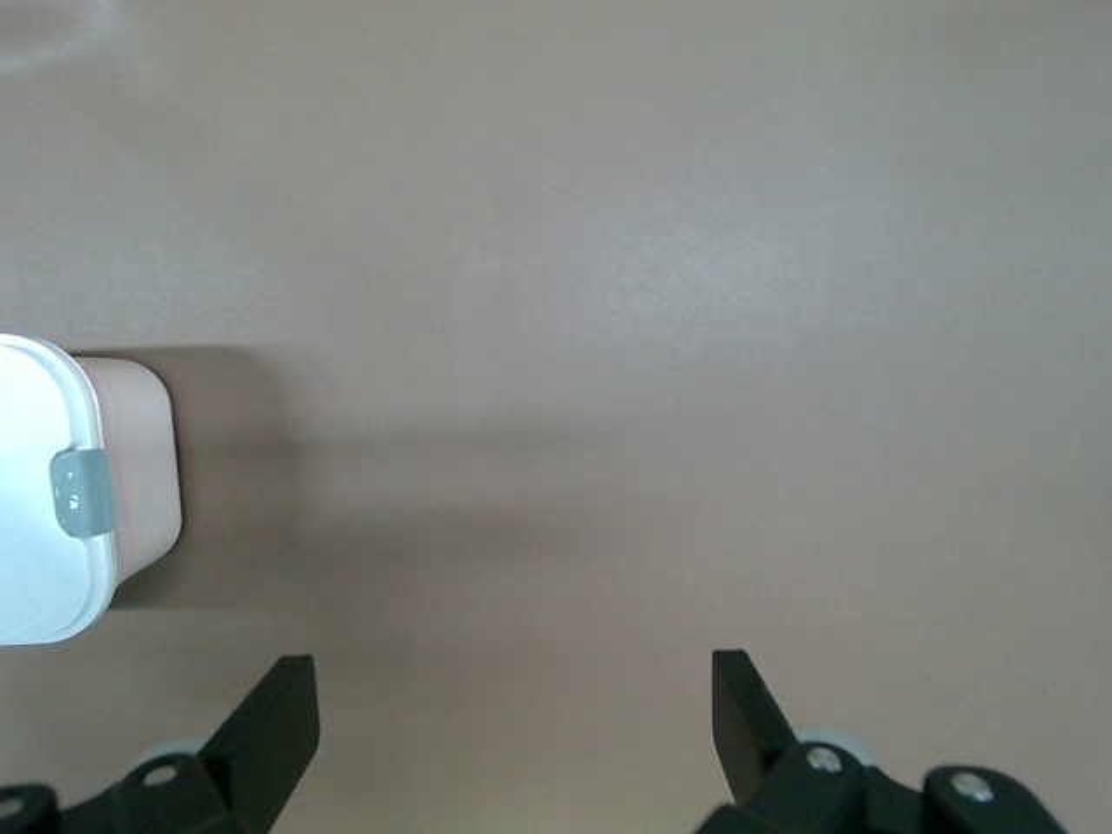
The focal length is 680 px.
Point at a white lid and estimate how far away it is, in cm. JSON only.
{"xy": [56, 490], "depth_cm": 49.1}
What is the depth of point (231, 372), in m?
0.635
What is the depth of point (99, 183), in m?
0.621
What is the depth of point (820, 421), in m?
0.605
